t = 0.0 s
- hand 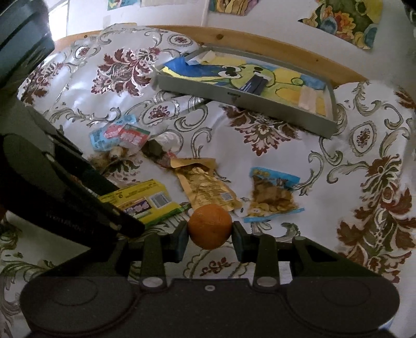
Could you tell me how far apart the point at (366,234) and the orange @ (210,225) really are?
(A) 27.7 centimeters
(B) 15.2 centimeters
(B)
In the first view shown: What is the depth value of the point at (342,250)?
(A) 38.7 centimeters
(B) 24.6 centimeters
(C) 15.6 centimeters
(C)
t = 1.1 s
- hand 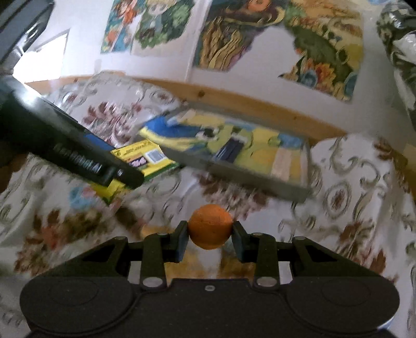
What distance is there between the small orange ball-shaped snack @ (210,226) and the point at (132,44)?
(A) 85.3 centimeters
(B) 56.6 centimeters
(A)
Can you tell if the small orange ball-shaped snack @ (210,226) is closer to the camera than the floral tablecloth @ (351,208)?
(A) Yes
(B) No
(A)
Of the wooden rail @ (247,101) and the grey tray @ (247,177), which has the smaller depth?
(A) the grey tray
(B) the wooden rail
(A)
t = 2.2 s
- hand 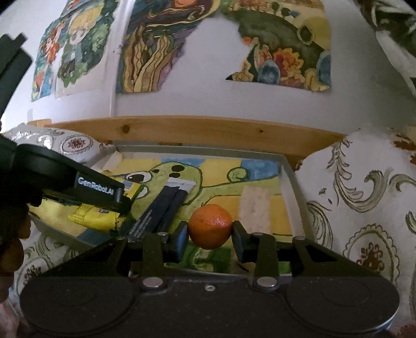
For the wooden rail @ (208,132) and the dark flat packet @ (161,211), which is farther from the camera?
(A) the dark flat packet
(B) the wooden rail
(B)
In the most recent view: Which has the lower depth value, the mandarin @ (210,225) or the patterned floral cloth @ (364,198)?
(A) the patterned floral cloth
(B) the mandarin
(B)
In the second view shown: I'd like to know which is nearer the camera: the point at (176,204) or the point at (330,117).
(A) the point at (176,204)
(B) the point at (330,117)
(A)
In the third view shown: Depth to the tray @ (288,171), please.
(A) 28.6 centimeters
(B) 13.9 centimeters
(A)
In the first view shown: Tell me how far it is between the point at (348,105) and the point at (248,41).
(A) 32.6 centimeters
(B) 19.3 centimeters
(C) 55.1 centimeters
(A)
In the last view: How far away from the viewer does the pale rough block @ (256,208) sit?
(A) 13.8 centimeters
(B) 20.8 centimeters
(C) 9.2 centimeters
(B)
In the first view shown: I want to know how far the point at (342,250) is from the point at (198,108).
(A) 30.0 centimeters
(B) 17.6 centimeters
(A)
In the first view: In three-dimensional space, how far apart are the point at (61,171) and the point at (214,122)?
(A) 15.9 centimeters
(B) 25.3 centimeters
(B)
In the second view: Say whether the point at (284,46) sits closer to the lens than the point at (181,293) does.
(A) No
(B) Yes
(A)
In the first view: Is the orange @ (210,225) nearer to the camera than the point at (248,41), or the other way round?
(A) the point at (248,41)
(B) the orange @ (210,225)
(B)
